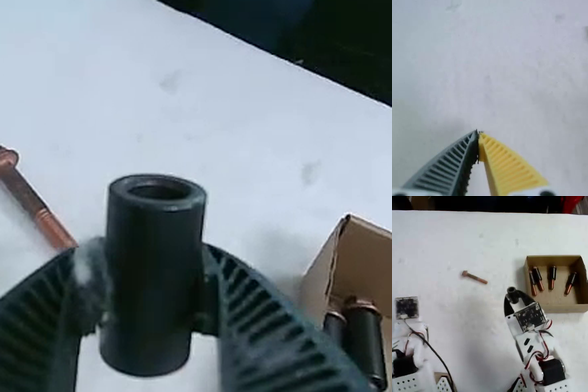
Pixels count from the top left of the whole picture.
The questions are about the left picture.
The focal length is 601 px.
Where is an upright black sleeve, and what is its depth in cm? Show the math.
Position in the image: (154, 242)
Edge pixels: (148, 375), (160, 174)
Size in pixels = √((160 − 148)² + (375 − 174)²) = 201 px
Actual size ≈ 4.2 cm
Distance = focal length × actual size / size in pixels = 601 × 4.2 / 201 = 12.6 cm
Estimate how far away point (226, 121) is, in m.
0.425
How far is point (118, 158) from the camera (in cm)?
36.1
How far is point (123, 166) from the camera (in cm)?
35.7
